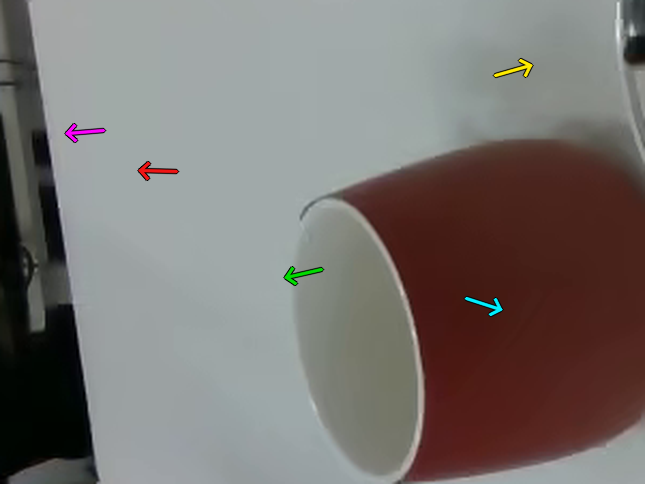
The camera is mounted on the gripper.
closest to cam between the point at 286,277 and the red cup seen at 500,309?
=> red cup seen at 500,309
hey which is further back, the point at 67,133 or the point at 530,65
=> point at 67,133
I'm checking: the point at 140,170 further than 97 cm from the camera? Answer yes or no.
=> No
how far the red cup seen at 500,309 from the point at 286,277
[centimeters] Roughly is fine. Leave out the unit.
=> 29
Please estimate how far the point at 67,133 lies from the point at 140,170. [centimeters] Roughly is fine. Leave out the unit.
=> 14
